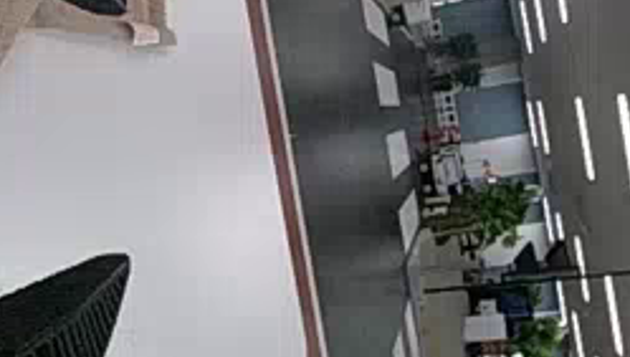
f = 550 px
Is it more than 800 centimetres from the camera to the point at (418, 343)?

No.

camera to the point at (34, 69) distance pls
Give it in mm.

336 millimetres.

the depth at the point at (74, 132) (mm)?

361 millimetres.

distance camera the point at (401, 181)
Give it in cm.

739.3 centimetres.

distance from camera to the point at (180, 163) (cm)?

47.7 centimetres.

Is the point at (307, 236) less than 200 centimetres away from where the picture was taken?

No.

